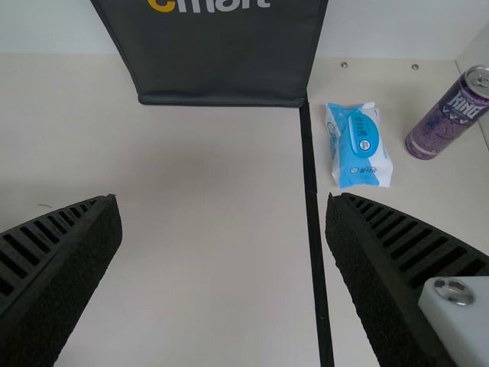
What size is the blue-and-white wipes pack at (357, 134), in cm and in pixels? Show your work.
Real span ≈ 12.5 cm
Endpoints: (354, 106), (364, 183)
Apparent span = sqrt((364 - 354)^2 + (183 - 106)^2) = 78 px
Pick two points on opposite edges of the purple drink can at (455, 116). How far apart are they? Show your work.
Real span ≈ 5.1 cm
Endpoints: (440, 101), (467, 128)
Apparent span = sqrt((467 - 440)^2 + (128 - 101)^2) = 38 px
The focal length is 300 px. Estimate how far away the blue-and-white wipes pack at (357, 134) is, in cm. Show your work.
Distance = focal length * real span / apparent span = 300 * 12.5 / 78 = 48.1 cm
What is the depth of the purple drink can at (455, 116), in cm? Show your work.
Distance = focal length * real span / apparent span = 300 * 5.1 / 38 = 40.3 cm
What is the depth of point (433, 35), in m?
0.55
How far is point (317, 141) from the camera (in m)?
0.51
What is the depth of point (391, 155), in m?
0.50
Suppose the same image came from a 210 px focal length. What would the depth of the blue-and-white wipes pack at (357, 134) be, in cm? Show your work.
Distance = focal length * real span / apparent span = 210 * 12.5 / 78 = 33.7 cm
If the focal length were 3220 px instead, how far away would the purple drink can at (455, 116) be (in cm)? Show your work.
Distance = focal length * real span / apparent span = 3220 * 5.1 / 38 = 432.2 cm
